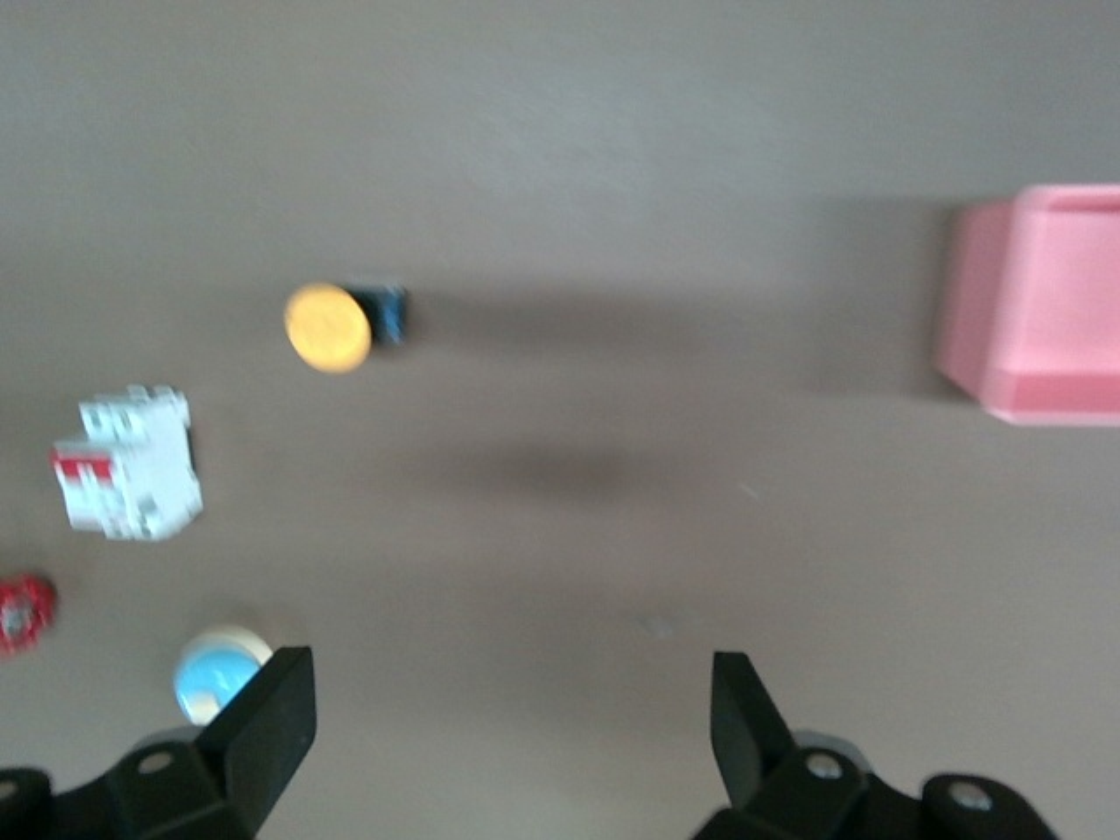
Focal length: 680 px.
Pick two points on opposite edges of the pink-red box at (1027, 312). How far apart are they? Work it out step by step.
True span ≈ 11.2 cm
Opposite edges: (1027, 189), (1027, 424)
Apparent span = 424 - 189 = 235 px
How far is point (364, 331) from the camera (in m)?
0.323
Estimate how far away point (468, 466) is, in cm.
42.0
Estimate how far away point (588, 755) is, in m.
0.476
